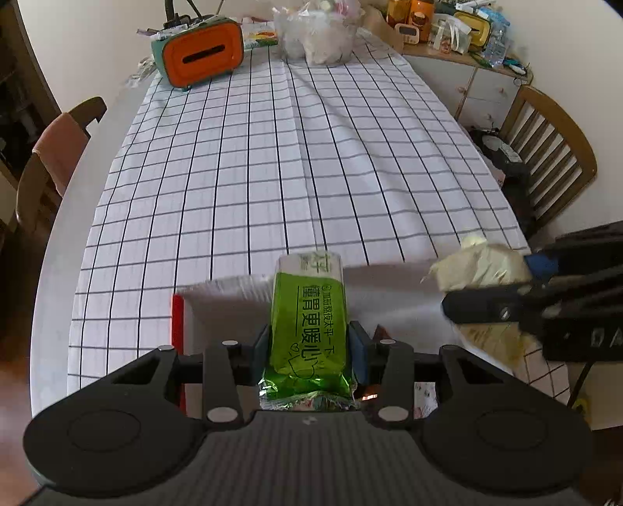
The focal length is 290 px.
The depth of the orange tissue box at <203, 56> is 19.6 in.
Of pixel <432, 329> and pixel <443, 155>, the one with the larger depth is pixel <443, 155>.
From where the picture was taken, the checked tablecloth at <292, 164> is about 16.9 in away.
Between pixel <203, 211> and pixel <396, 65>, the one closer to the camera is pixel <203, 211>.
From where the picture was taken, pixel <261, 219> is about 14.9 in away.
